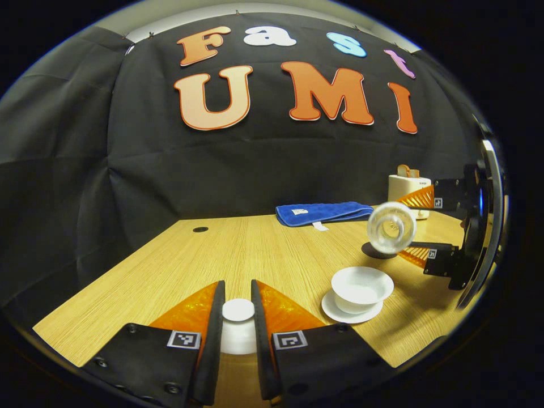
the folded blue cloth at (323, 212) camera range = 639 mm
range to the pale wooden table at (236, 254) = 415 mm
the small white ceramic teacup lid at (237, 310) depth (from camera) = 98 mm
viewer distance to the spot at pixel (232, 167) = 657 mm
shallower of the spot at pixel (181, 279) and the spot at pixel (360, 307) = the spot at pixel (360, 307)
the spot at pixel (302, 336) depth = 65 mm
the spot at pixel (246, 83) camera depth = 548 mm
